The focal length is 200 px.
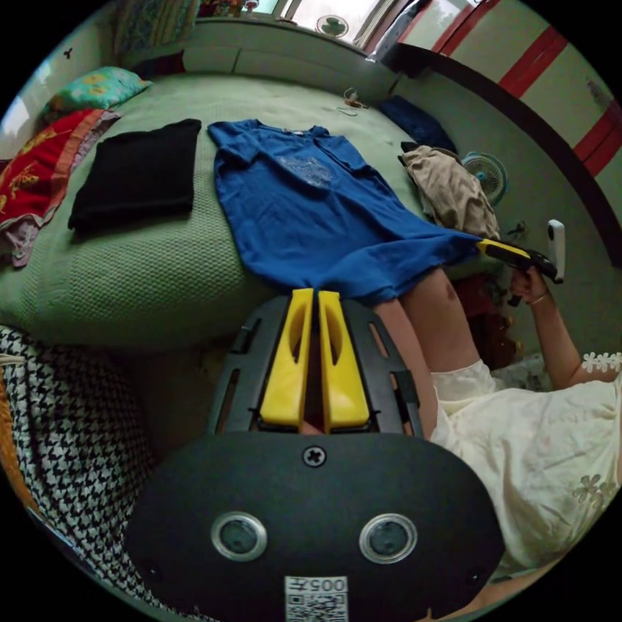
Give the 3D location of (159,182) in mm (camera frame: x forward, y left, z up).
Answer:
(316, 343, 279)

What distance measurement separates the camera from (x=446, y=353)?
1.312ft

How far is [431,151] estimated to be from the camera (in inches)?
22.47

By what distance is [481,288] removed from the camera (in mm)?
1176

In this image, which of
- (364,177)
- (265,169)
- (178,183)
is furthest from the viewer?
(364,177)

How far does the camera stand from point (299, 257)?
0.41 m

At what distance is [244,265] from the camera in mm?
369

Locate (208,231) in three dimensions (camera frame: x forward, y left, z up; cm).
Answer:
(35.4, 20.7, 15.7)

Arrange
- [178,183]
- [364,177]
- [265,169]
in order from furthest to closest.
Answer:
[364,177] > [265,169] > [178,183]

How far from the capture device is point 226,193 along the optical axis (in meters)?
0.38

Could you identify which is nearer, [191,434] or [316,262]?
[316,262]

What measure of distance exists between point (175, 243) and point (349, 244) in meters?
0.38

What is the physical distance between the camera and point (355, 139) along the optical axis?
0.72 meters

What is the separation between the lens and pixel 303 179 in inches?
17.67

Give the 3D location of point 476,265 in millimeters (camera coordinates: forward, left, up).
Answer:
(798, -843, 223)

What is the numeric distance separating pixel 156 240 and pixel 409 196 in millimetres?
816

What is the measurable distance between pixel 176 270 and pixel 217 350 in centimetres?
49.4

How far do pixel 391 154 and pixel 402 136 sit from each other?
2.434 ft

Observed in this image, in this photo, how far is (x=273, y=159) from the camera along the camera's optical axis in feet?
1.45

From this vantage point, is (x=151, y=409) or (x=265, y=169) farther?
(x=151, y=409)

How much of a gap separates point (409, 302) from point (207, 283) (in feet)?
1.32

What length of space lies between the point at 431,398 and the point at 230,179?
2.032 ft
